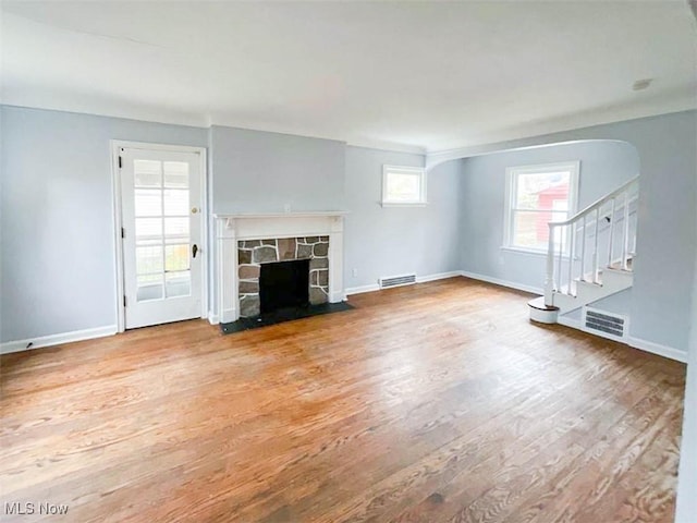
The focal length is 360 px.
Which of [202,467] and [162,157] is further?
[162,157]

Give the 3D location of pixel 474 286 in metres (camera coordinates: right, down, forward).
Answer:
(2.29, 0.45, 6.55)

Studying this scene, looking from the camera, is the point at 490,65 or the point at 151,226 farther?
the point at 151,226

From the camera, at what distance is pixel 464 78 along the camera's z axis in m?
2.88

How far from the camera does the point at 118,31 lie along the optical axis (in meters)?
2.16

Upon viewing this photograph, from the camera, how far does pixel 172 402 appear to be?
2699 millimetres

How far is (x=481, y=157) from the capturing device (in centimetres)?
684

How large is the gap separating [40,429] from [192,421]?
949mm

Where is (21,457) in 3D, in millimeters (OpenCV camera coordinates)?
(-1914, 1143, 2100)

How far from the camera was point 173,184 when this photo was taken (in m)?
4.21

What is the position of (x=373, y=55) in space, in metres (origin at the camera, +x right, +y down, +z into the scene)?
(0.17, -1.41, 2.45)

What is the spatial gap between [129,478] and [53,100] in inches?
139

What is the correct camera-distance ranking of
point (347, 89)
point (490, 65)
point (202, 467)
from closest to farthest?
point (202, 467)
point (490, 65)
point (347, 89)

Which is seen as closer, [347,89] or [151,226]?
[347,89]

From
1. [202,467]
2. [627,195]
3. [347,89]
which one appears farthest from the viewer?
[627,195]

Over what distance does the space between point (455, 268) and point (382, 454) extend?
5.70 metres

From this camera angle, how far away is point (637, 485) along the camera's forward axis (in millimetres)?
1921

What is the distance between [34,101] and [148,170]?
1088 millimetres

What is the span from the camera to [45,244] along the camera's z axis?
142 inches

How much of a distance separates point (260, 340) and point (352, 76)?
2.76 metres

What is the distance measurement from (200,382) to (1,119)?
307 centimetres

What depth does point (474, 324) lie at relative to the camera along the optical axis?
4.49 meters

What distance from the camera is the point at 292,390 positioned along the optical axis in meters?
2.89
